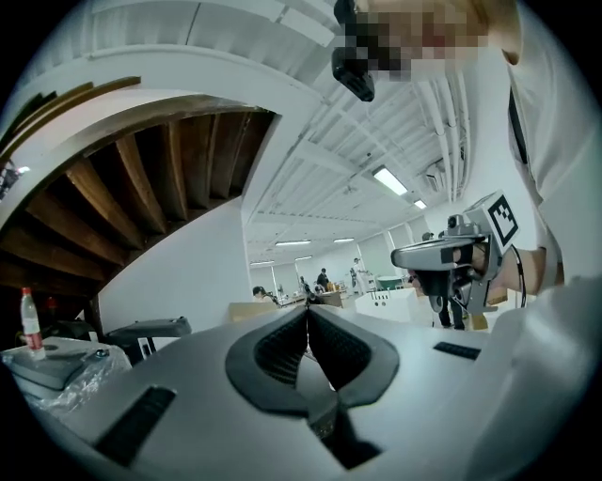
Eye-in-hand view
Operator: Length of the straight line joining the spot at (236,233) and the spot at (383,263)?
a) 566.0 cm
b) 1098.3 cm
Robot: a
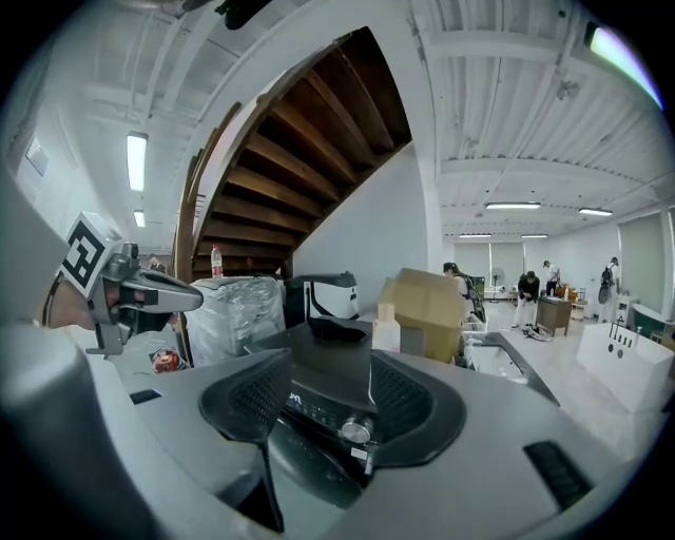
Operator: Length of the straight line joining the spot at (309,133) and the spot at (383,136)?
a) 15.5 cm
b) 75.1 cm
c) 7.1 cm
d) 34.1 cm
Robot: b
